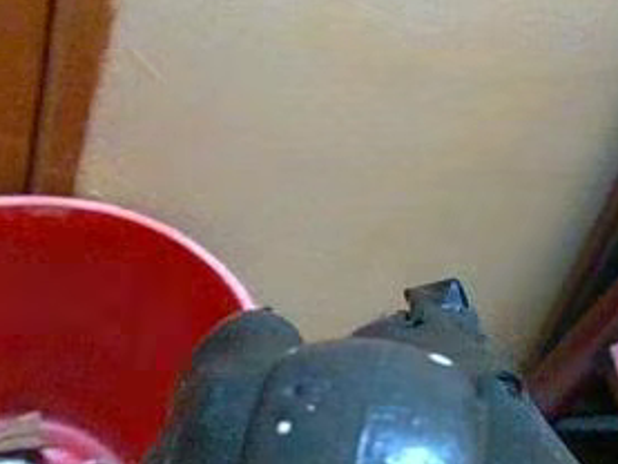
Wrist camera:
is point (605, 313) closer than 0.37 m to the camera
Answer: no
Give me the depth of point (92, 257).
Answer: Depth: 0.749 m.
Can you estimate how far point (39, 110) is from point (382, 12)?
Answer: 0.264 m or so.
